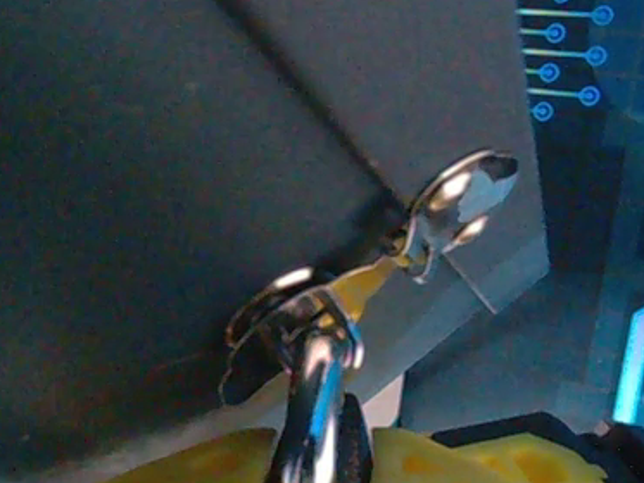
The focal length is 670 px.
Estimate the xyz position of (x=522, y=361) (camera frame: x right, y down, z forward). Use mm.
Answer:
(200, 119, 680)

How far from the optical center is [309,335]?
0.072 meters

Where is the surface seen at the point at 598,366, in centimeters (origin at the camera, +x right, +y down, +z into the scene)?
(26.5, 12.0, 65.3)

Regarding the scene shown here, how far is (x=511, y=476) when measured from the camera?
0.152 metres

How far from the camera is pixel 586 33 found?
63.1cm

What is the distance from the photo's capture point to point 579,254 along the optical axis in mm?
650

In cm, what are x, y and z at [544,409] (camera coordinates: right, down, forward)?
(22.1, 16.6, 67.5)

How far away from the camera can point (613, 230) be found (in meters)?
0.636

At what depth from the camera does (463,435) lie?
0.162 m

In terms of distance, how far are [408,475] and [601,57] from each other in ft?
2.092

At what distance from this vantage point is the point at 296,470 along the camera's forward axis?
0.203 ft

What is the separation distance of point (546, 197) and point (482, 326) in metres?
0.145

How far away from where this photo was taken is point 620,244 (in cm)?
63.5

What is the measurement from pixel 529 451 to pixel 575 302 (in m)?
0.534

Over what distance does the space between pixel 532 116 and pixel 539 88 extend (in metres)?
0.027

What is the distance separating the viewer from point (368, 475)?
0.076m
